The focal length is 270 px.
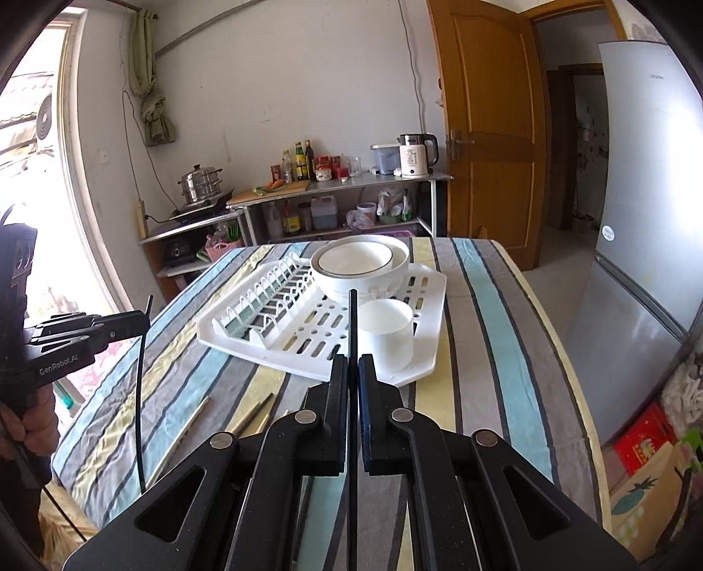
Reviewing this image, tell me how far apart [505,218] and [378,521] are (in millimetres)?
1803

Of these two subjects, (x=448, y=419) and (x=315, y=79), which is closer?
(x=448, y=419)

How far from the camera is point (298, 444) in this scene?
68mm

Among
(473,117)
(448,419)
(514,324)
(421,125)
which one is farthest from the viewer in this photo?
(421,125)

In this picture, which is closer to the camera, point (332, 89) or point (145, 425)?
point (145, 425)

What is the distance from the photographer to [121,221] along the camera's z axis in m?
1.088

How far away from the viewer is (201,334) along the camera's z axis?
393 mm

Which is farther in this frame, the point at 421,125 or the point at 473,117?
the point at 421,125

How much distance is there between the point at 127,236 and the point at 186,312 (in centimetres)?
120.6

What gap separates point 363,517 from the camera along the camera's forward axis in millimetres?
175

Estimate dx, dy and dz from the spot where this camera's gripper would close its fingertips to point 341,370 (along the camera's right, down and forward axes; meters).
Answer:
(-0.004, -0.007, -0.025)

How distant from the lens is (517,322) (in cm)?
35.3

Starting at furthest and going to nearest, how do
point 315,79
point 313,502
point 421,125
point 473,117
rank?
point 421,125, point 315,79, point 473,117, point 313,502

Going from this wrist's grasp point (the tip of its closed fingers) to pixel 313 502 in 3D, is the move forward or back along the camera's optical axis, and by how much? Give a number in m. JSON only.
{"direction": "forward", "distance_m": 0.061}

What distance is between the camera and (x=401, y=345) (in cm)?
28.6

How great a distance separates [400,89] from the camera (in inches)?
53.38

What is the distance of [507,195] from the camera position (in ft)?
4.653

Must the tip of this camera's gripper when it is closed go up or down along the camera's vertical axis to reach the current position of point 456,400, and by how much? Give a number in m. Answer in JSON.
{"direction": "down", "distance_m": 0.081}

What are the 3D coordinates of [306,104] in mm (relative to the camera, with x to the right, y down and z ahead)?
(-273, -1205, 1388)

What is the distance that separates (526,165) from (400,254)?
1570mm

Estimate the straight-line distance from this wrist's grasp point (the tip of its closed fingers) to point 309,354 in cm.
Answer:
23.0

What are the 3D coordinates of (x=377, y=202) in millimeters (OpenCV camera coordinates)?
(187, -616, 1730)

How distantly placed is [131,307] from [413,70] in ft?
7.486

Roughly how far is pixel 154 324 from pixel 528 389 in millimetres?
664

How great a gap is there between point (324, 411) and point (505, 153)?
1763mm

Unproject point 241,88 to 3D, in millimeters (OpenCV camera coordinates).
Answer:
(-700, -1350, 1277)

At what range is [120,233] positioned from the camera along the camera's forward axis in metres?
1.090
